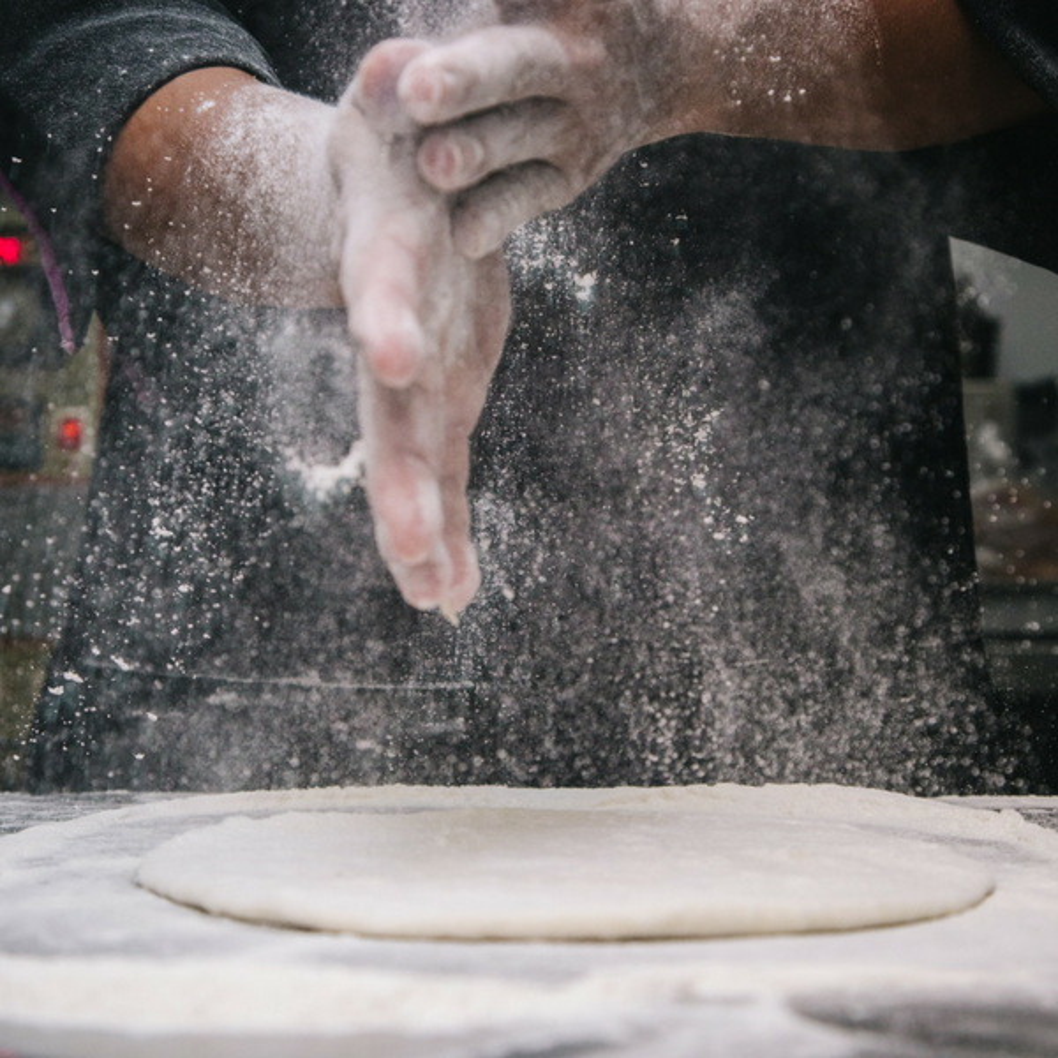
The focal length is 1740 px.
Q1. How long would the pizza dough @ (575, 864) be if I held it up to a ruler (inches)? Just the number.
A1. 11.4

